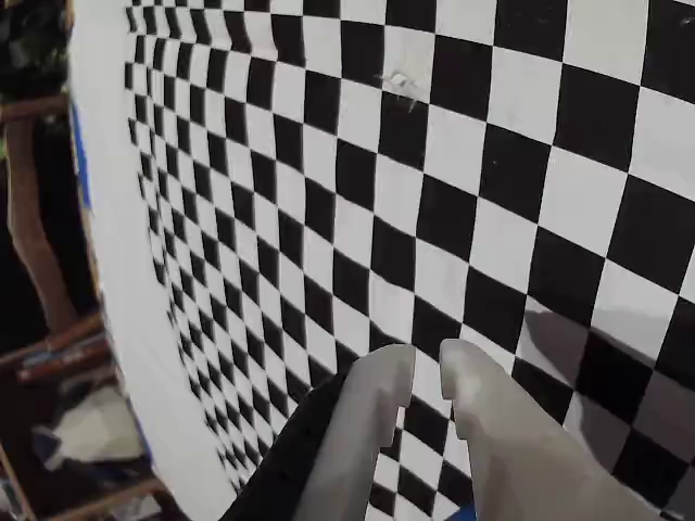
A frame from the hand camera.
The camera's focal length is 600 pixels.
Say whether pixel (596, 170) is located less than 200 mm from the camera that shot this. Yes or no?
yes
Of pixel (387, 265) and pixel (677, 258), which lies nearer to the camera?
pixel (677, 258)
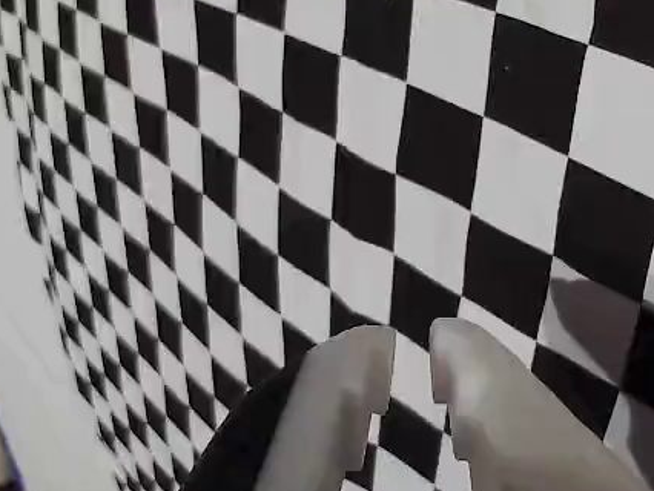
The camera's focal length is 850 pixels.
Say whether pixel (519, 71) is located less than 60 mm from the camera that shot this. Yes or no?
no
Of pixel (360, 39) and pixel (43, 415), which lies nearer to the camera?
pixel (360, 39)
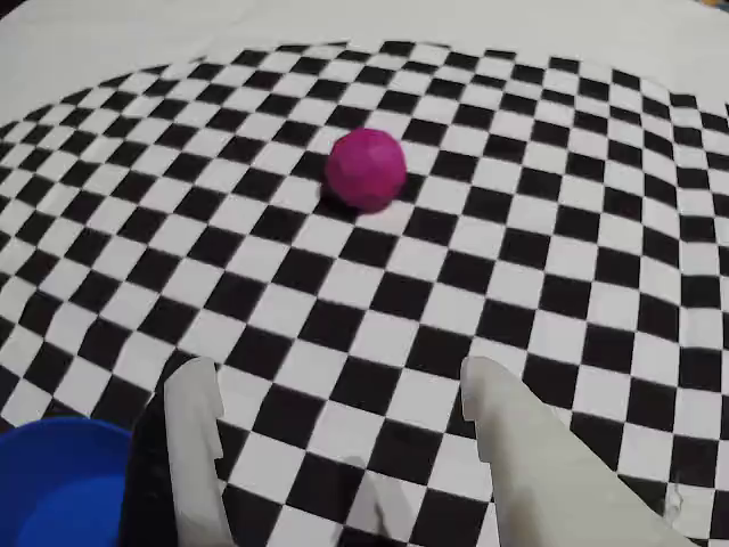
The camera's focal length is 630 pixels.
Say whether pixel (325, 73) is located less than 600 mm from the camera that shot this. Yes or no?
yes
Of pixel (289, 311) and pixel (483, 164), which lies nearer to the camera?
pixel (289, 311)
